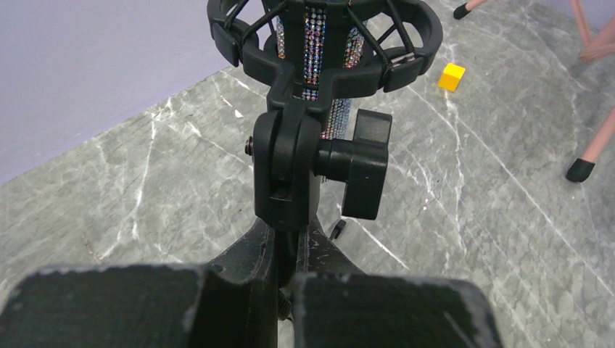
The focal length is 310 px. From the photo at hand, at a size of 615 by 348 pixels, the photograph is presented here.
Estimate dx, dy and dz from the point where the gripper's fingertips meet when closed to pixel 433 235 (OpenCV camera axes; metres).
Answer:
(0.141, 0.046, 0.183)

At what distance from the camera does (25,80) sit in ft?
1.04

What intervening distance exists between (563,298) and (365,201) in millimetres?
333

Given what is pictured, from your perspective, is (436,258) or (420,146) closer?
(436,258)

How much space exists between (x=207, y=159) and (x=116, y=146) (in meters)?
0.12

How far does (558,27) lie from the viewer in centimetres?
55.3

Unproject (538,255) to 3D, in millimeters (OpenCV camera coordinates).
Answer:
(242, 83, 323)

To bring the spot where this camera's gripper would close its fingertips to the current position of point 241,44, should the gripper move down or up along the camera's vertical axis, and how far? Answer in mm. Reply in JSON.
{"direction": "up", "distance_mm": 68}

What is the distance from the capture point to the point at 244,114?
16.46 inches

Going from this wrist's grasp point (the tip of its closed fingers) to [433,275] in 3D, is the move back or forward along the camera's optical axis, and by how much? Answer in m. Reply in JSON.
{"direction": "forward", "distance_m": 0.167}

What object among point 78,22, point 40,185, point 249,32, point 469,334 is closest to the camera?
point 469,334

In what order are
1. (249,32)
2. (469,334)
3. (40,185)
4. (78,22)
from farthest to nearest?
(40,185), (78,22), (249,32), (469,334)

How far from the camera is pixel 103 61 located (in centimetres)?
35.4

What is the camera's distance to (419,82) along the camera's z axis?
46.3cm

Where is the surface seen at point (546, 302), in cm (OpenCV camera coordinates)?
(23.0, 12.2, 29.8)

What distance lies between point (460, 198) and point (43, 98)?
18.76 inches

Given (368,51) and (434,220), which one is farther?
(434,220)

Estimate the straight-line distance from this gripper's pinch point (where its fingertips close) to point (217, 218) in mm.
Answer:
210

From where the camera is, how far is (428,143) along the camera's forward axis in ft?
1.31

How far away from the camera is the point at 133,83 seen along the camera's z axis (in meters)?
0.39

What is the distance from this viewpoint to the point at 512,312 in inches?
11.49

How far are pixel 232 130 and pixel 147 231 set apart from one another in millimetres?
157

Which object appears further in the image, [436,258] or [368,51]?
[436,258]

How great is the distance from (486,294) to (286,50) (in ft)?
1.00

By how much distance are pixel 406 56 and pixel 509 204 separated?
0.32 m

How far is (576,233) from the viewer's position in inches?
13.31

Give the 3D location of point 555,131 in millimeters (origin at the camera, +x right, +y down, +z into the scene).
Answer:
(336, -60, 417)
